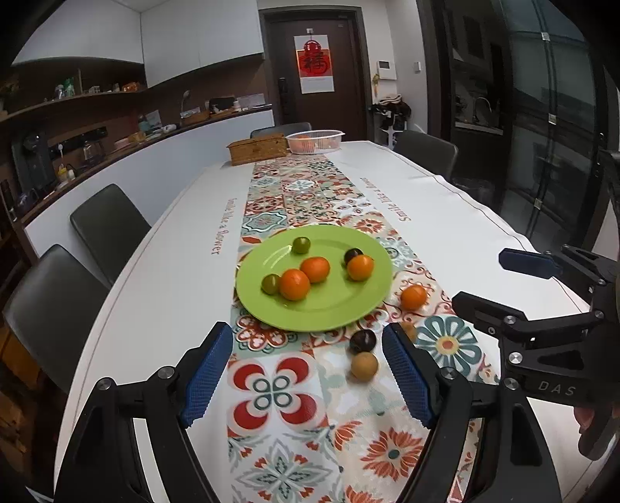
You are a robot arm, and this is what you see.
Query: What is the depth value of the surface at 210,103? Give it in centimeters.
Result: It's 166.4 centimeters away.
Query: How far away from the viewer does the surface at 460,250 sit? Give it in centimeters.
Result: 35.6 centimeters, roughly.
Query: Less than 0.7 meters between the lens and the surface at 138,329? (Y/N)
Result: Y
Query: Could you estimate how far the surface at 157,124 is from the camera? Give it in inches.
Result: Around 66.0 inches.
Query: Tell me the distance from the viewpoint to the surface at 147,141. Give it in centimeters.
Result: 128.1 centimeters or so.
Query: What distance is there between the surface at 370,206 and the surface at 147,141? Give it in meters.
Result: roughly 1.696 meters
